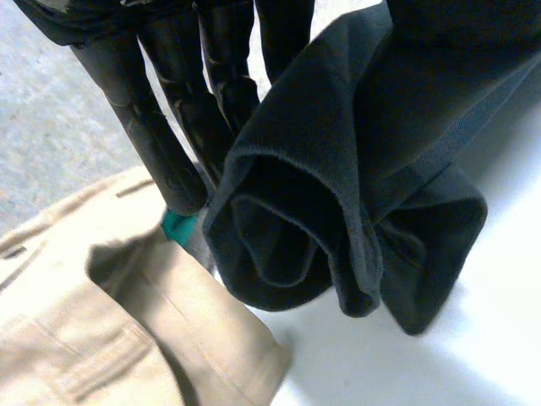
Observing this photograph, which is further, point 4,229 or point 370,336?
point 4,229

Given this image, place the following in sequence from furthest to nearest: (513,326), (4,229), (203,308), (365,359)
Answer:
(4,229), (203,308), (365,359), (513,326)

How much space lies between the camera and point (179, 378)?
0.541ft

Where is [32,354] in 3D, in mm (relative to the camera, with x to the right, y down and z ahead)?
(-109, 68, 150)

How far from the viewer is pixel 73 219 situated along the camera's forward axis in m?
0.29

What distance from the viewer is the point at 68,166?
0.58 meters

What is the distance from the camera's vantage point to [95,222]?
0.27 metres

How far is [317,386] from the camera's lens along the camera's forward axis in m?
0.17

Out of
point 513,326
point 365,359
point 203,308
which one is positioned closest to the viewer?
point 513,326

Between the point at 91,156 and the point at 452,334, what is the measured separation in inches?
24.40

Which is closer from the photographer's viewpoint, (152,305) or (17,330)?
(17,330)

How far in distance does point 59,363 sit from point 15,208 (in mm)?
521

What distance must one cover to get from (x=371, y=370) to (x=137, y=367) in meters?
0.11

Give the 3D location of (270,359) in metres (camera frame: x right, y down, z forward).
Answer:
(0.000, 0.081, 0.174)

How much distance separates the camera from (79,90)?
1.874 feet

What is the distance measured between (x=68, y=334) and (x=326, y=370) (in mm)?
124

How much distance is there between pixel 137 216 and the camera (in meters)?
0.25

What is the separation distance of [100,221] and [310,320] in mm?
185

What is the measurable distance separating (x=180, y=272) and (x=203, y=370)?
7.3 cm

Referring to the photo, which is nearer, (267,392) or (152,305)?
(267,392)

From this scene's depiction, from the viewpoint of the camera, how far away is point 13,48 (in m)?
0.52

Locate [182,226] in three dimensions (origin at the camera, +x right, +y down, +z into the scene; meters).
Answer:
(-0.083, 0.019, 0.308)

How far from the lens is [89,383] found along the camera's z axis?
0.15m
